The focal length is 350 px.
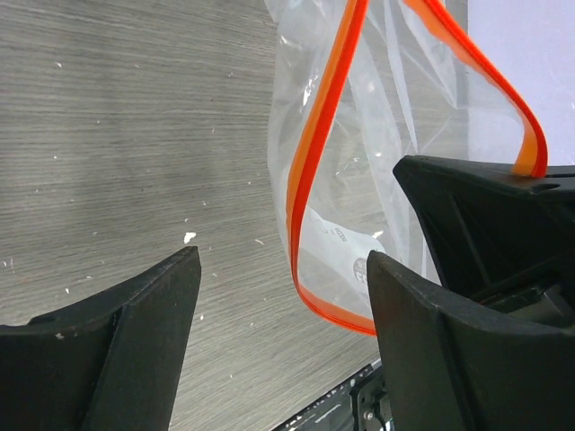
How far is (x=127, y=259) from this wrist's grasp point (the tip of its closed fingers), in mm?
130

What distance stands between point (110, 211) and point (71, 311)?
154 mm

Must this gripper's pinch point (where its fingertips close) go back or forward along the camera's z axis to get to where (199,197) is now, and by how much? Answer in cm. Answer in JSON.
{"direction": "forward", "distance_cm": 11.2}

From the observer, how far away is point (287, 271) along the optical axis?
32.4 centimetres

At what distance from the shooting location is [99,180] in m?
0.22

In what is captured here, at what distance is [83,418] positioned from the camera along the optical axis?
70 mm

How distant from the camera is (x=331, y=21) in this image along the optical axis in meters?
0.34

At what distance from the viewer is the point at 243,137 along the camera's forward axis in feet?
0.93

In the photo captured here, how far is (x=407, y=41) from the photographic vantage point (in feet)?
1.45

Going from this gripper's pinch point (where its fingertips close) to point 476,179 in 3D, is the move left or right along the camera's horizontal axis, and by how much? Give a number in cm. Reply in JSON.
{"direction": "right", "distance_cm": 8.2}

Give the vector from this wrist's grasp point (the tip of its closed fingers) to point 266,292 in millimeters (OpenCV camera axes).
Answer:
(-17, 49, 159)

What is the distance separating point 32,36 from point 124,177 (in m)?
0.09

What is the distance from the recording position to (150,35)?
0.23m

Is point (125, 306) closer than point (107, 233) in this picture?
Yes

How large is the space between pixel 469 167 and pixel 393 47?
0.32 metres

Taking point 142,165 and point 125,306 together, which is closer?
point 125,306

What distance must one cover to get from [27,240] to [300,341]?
9.44 inches

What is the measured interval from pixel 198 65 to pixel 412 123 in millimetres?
311

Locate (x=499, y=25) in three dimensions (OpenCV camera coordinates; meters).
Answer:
(0.349, -0.315, 0.572)

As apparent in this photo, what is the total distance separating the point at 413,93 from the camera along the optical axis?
1.516 ft

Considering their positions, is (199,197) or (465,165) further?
(199,197)

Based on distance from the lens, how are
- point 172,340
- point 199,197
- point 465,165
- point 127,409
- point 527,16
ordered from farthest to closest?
point 527,16
point 199,197
point 465,165
point 172,340
point 127,409

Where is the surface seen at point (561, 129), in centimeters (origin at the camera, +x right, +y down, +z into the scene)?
(41.9, -13.4, 53.4)

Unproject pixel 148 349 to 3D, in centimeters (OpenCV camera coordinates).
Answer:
(-3.8, 3.6, 9.5)

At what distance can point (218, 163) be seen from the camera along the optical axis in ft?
0.89

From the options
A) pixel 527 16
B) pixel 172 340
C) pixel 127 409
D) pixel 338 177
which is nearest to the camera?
pixel 127 409

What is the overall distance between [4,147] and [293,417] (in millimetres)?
317
